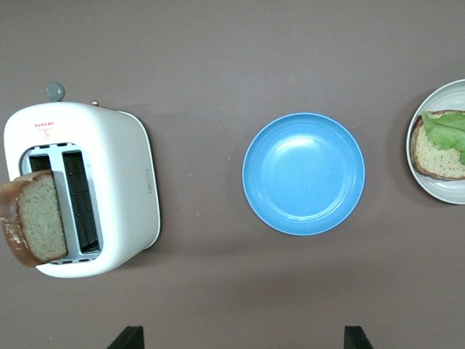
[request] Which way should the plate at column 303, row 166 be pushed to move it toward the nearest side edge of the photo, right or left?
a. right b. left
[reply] a. right
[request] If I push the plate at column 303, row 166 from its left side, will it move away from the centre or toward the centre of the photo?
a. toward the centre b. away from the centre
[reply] b. away from the centre
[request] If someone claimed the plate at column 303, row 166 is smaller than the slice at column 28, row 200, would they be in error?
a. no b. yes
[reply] b. yes
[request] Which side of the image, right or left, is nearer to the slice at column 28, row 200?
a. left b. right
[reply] a. left
